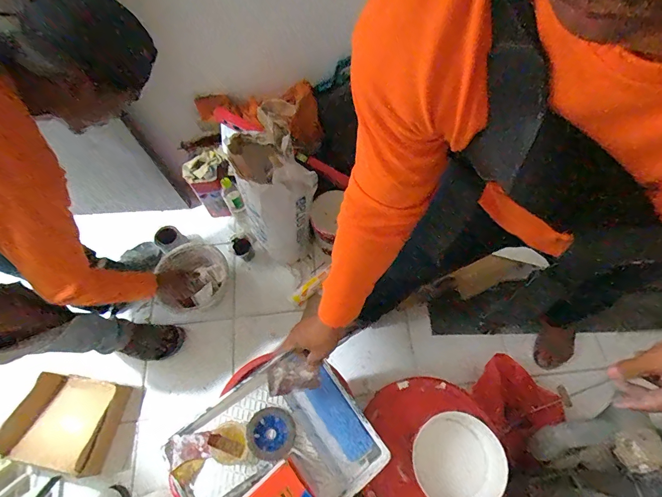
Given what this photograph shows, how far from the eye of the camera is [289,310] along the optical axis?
51.19 inches

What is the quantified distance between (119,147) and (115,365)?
667 millimetres

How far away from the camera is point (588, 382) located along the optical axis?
107.3 cm

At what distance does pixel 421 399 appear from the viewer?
2.631ft

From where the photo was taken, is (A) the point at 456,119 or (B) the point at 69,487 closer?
(A) the point at 456,119

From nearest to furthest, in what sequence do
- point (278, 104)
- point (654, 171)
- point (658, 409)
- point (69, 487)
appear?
point (654, 171) < point (658, 409) < point (278, 104) < point (69, 487)

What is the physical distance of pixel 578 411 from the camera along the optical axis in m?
1.036

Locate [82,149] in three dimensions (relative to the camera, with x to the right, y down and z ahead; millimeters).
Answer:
(-678, -270, 1001)

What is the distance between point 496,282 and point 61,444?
141.4 centimetres

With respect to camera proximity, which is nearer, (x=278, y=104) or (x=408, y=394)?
(x=408, y=394)

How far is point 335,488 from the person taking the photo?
0.706 metres

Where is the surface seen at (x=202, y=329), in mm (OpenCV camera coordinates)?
(-426, 271, 1217)

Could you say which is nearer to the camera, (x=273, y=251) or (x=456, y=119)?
(x=456, y=119)

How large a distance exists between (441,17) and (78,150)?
3.550 ft

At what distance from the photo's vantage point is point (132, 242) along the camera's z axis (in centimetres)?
130.8

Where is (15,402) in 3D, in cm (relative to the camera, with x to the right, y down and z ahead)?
(-91.9, 44.8, 106.7)

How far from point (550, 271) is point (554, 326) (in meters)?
0.175

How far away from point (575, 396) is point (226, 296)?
1.106m

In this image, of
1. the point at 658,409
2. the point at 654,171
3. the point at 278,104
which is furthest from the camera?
the point at 278,104

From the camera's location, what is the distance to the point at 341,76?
105.4cm

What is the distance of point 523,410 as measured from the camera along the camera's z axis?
1065 mm

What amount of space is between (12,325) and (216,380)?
0.572 meters

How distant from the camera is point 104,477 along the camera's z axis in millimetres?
1045
